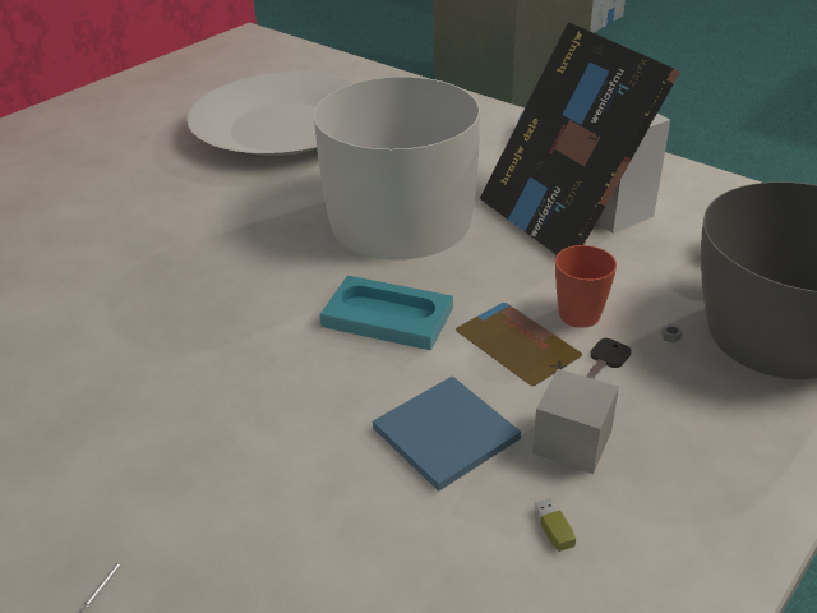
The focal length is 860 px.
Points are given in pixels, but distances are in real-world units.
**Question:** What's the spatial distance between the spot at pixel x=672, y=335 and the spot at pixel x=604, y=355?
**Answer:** about 57 millimetres

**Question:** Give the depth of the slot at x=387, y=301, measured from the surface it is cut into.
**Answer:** about 11 millimetres

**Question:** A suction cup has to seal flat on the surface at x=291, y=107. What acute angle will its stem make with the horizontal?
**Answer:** about 88°

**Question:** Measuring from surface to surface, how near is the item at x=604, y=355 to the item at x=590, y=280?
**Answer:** about 18 millimetres

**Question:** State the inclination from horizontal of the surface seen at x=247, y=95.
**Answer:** about 29°

